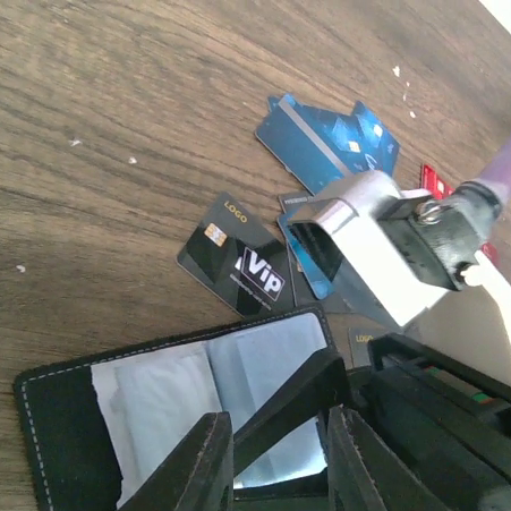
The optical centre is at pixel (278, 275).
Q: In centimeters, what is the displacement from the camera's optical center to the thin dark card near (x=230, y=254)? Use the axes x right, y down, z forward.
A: -2.5, -1.1, 22.9
